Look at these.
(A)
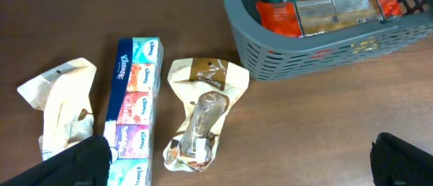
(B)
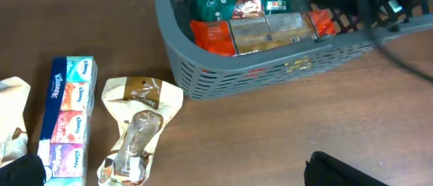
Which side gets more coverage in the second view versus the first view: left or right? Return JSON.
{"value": "right"}
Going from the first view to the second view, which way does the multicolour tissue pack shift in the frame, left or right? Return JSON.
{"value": "left"}
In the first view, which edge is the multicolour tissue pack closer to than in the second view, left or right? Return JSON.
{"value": "right"}
